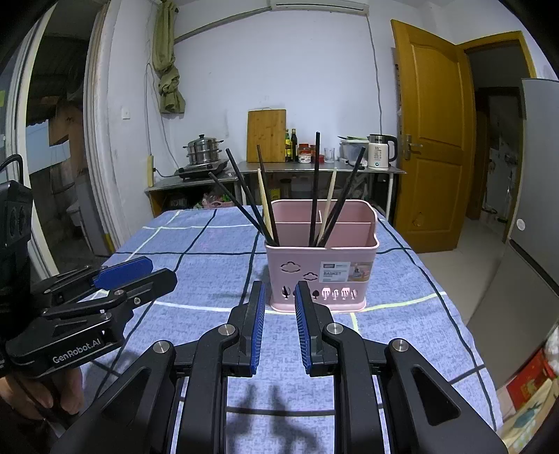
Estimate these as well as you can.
How far does the pink basket at 321,272 lie from the point of view of this shot in millimeters?
270 mm
Give me the range from the camera to the spot at pixel 135,126. [millimeters]
1124 mm
how far away is the spot at pixel 331,158 from the camera in this shot
[millimeters]
1532 mm
Of the spot at pixel 383,307 and the spot at pixel 224,204, which lies nearer to the camera?
the spot at pixel 383,307
